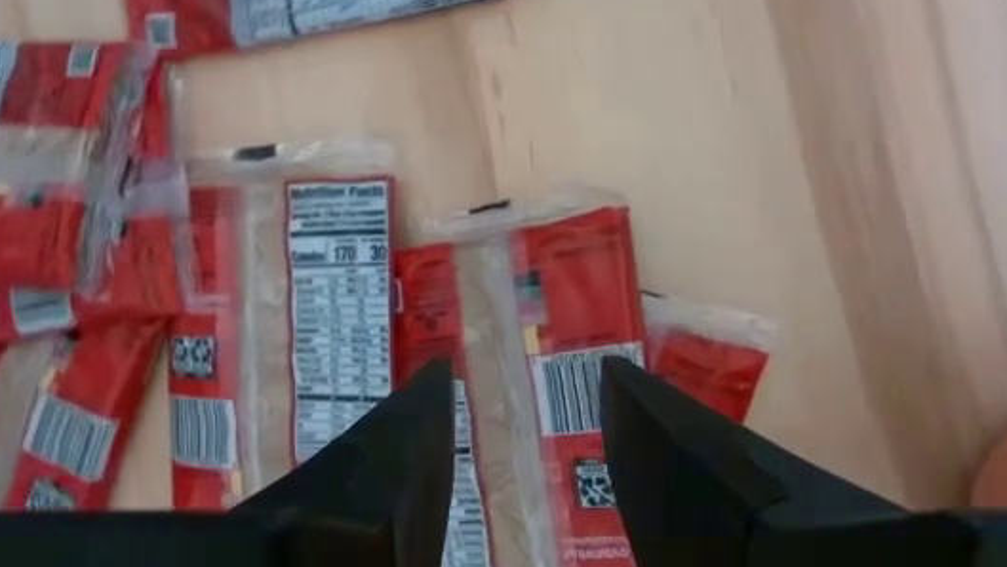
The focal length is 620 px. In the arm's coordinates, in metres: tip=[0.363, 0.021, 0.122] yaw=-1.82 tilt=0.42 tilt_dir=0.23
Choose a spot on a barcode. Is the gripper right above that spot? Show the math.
Barcode: pixel (573, 392)
Where the gripper would land: (565, 333)
Error right in the picture ~ 0.003 m
Error up in the picture ~ -0.020 m
Picture right, in the arm's axes = (cos(yaw), sin(yaw)) = (cos(-1.82), sin(-1.82)) = (-0.247, -0.969)
Picture up, in the arm's axes = (-sin(yaw), cos(yaw)) = (0.969, -0.247)
Move = error right * picture right + error up * picture up = 0.003 * (-0.247, -0.969) + (-0.020) * (0.969, -0.247) = (-0.020, 0.002) m
Goal = tip + move = (0.363, 0.021) + (-0.020, 0.002) = (0.343, 0.023) m
Distance to move = sqrt((-0.020)**2 + 0.002**2) = 0.02010 m
Lined up (within 0.02 m)? 0.02010 >= 0.02, so no
